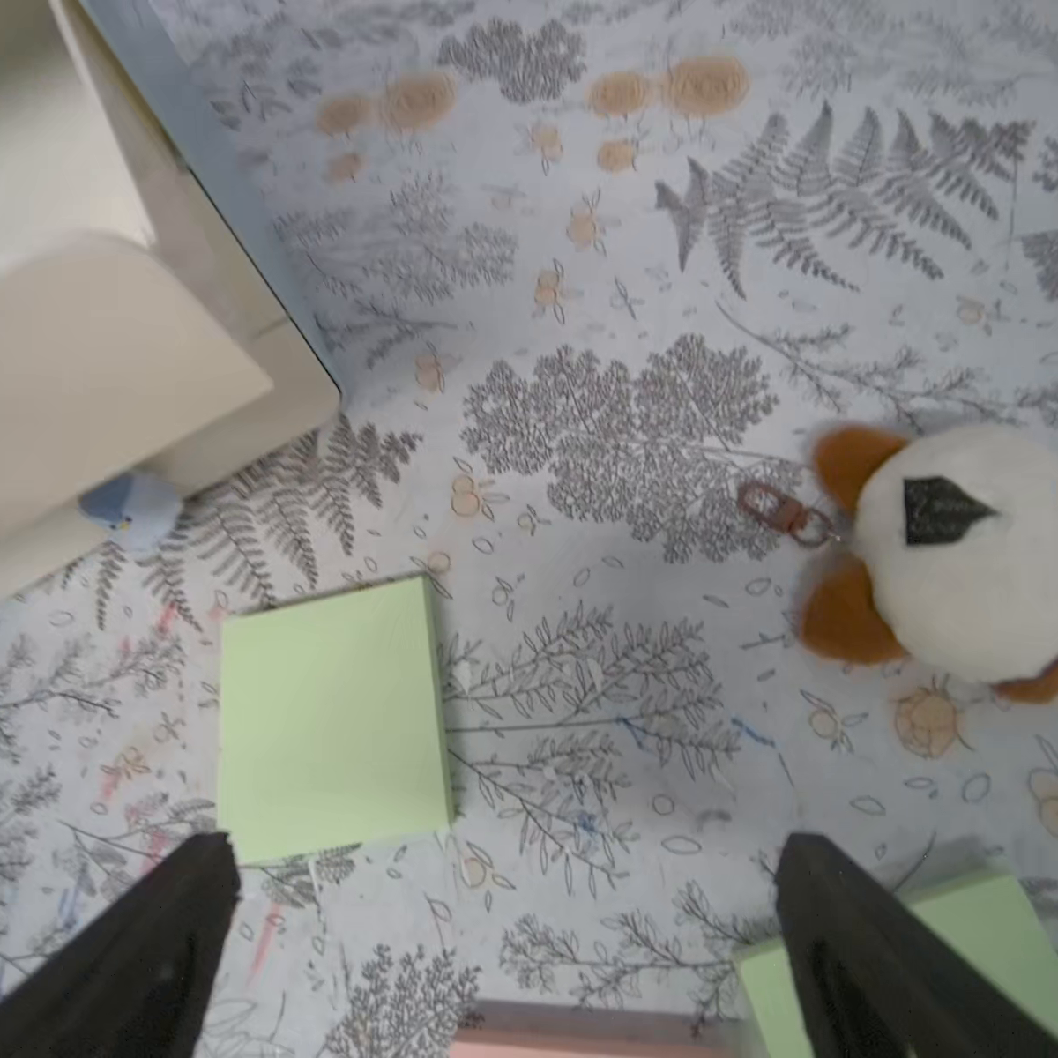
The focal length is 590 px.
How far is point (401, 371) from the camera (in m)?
0.26
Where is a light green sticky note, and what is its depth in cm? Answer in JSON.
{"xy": [333, 773], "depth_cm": 20.0}
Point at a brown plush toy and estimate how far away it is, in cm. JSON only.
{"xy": [998, 553], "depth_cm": 15.9}
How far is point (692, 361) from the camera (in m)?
0.24
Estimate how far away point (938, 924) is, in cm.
16.4
